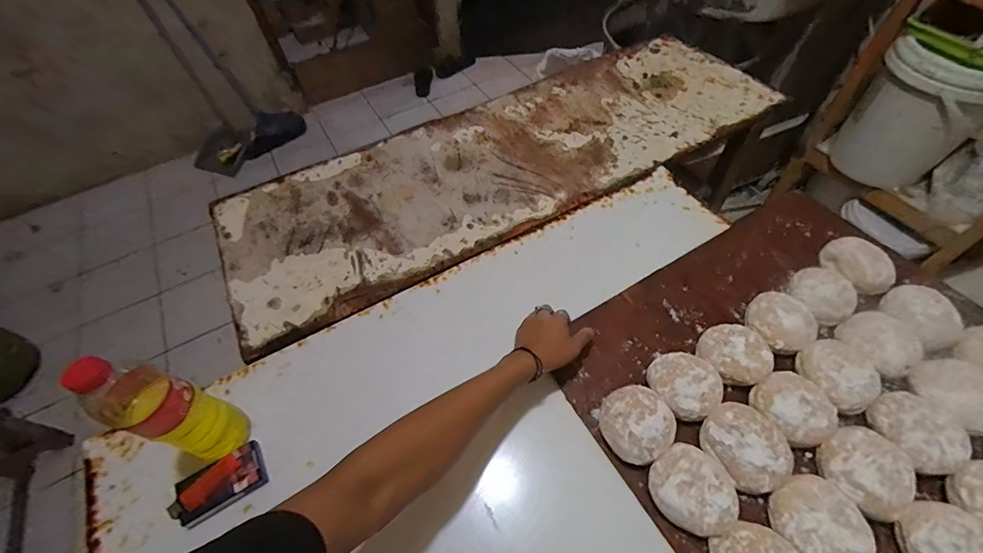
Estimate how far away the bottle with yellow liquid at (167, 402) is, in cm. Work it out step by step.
Opposite edges: (62, 372), (250, 438)
Actual size: about 21.6 cm
Apparent size = sqrt((250 - 62)^2 + (438 - 372)^2) = 199 px
Focal length: about 410 px
Depth = focal length * actual size / apparent size = 410 * 21.6 / 199 = 44.5 cm
